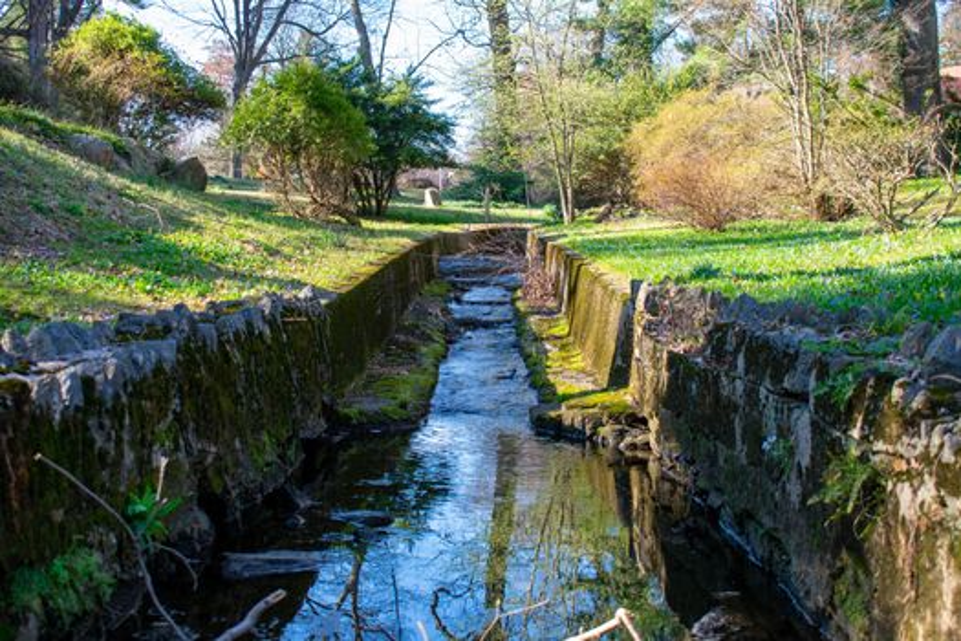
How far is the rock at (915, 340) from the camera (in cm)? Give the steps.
Opposite edges: (927, 321), (905, 358)
True size ≈ 20.1 cm
Size in the image = √((927 - 905)² + (358 - 321)²) = 43 px
Focal length ≈ 1040 px
Depth = focal length × true size / size in the image = 1040 × 20.1 / 43 = 486.1 cm
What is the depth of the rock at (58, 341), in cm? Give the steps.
Opposite edges: (26, 345), (94, 331)
True size ≈ 35.1 cm
Size in the image = √((94 - 26)² + (345 - 331)²) = 69 px
Depth = focal length × true size / size in the image = 1040 × 35.1 / 69 = 529.0 cm
